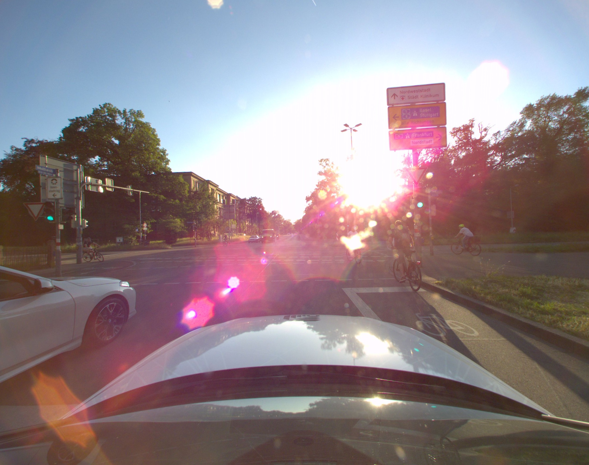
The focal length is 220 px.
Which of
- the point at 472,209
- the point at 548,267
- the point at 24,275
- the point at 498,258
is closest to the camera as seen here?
the point at 24,275

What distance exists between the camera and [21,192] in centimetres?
3876

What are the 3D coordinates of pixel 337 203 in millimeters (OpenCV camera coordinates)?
(7427, -5184, 42169)

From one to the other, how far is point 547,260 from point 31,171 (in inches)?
2586

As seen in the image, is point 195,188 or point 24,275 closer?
point 24,275

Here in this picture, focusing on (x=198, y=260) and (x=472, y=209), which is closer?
(x=198, y=260)

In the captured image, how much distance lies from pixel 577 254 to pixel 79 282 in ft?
56.3

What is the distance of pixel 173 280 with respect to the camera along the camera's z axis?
775 cm

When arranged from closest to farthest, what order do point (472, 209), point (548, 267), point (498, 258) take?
point (548, 267) < point (498, 258) < point (472, 209)

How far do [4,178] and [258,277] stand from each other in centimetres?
6494

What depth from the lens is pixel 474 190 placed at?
35241 millimetres

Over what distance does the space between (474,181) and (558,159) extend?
39.4 ft

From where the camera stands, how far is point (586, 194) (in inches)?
1403

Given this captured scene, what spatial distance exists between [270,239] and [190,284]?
29.8 metres

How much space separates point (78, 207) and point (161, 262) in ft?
22.0

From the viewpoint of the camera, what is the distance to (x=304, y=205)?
55693 millimetres

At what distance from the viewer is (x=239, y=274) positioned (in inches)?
327

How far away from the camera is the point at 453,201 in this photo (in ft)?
111

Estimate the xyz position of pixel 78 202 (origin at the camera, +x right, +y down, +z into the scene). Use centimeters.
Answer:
(-1437, -182, 1440)

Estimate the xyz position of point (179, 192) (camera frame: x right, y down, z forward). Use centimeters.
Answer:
(-2401, -772, 4443)

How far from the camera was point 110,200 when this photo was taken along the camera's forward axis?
37.1m

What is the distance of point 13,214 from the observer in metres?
37.9

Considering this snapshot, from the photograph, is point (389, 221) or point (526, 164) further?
point (526, 164)
